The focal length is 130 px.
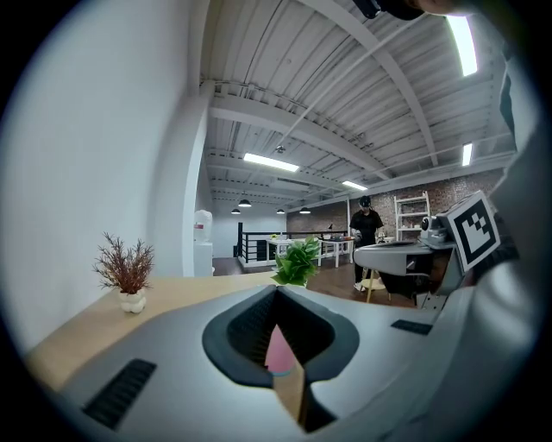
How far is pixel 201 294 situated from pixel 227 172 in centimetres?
374.3

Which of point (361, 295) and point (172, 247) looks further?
point (361, 295)

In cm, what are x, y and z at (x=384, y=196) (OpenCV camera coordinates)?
(385.8, -86.4, 386.4)

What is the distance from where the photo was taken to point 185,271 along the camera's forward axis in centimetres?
101.7

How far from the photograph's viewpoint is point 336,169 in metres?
3.530

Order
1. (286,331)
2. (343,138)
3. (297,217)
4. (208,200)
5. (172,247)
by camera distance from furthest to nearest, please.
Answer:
(297,217)
(208,200)
(343,138)
(172,247)
(286,331)

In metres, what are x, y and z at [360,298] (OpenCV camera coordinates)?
(1.404, 1.302, 1.762)

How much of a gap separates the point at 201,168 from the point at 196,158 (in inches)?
62.75

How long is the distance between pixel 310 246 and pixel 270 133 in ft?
7.923

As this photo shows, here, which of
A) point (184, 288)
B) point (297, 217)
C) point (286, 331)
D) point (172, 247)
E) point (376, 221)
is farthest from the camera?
point (297, 217)

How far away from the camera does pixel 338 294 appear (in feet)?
6.487

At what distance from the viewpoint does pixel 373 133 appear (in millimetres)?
1893

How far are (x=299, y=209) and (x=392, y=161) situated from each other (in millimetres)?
3395

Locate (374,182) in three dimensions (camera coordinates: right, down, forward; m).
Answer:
(3.569, -1.380, 3.998)

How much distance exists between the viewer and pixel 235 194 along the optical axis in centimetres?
465.3

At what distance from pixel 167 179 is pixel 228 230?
384.1cm

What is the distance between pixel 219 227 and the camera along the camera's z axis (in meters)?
4.479

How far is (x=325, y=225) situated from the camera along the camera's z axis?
182.86 inches

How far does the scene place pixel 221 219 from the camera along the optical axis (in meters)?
4.508

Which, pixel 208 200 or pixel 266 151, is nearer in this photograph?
pixel 266 151

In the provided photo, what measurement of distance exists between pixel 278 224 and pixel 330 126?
357.2cm

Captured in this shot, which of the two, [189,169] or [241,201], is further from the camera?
[241,201]

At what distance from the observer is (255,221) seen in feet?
15.728
